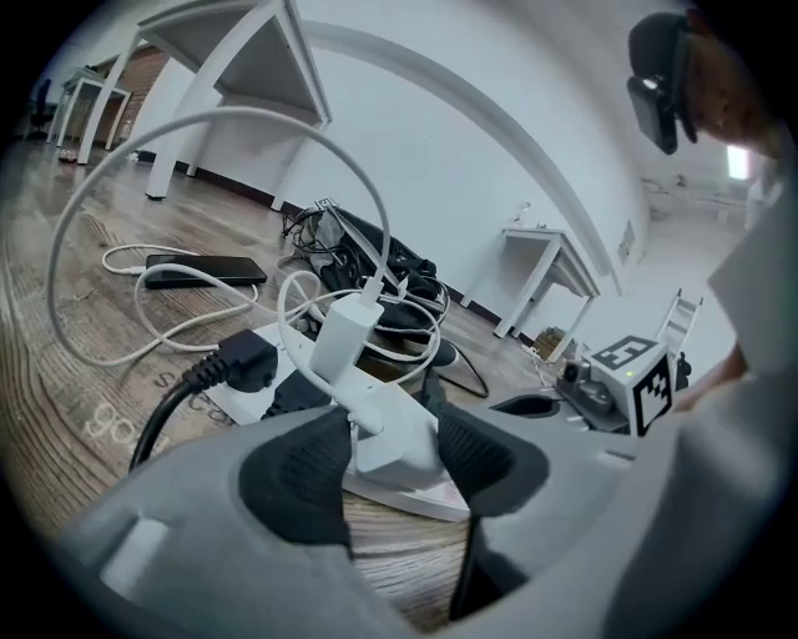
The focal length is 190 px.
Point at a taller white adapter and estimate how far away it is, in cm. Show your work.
Position in the image: (350, 322)
Opposite edges: (322, 327), (362, 348)
Size in pixels = sqrt((362 - 322)^2 + (348 - 327)^2) = 45 px
True size ≈ 2.8 cm
Distance from the camera = focal length * true size / size in pixels = 190 * 2.8 / 45 = 11.8 cm
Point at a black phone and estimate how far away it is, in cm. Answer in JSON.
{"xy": [237, 271], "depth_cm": 22.4}
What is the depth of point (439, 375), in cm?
30.8
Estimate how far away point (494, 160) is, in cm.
115.1
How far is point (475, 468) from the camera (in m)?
0.063
